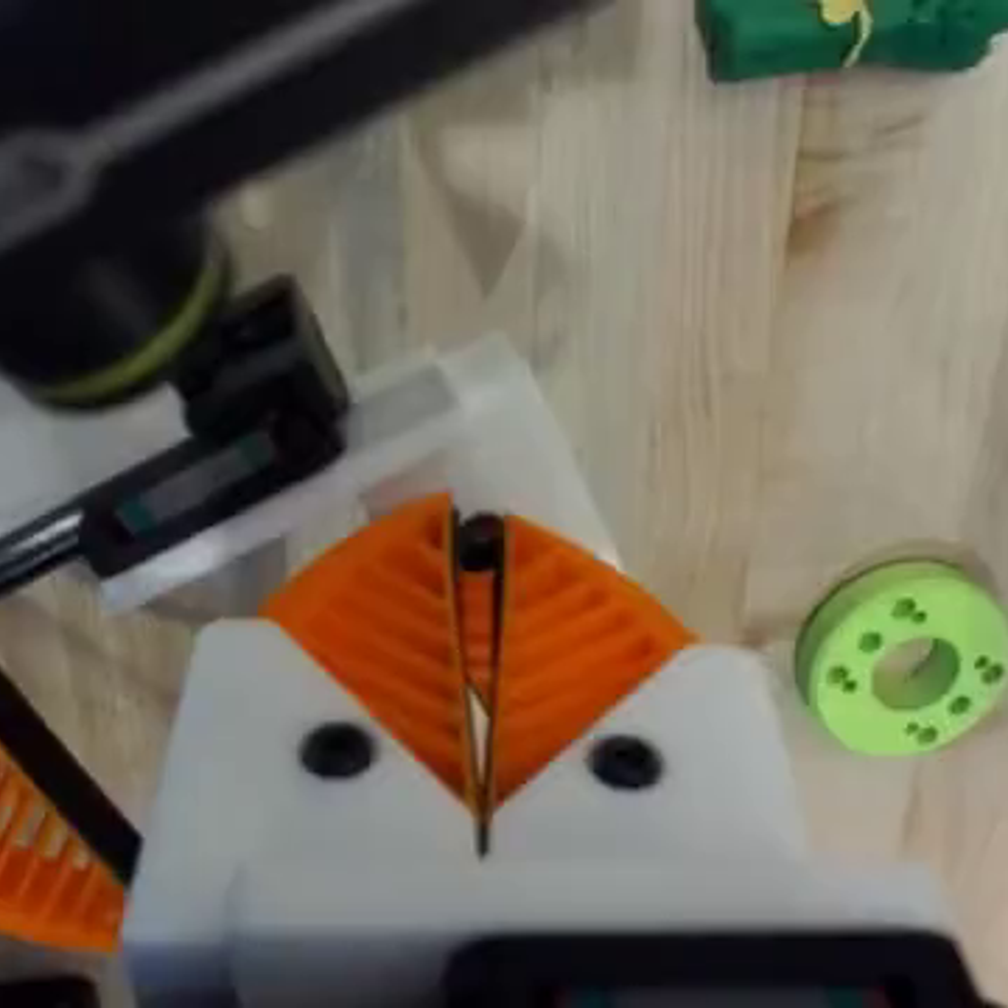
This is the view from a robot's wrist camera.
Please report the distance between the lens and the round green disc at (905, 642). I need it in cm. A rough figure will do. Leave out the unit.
44
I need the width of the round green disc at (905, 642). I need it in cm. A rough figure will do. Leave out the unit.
8
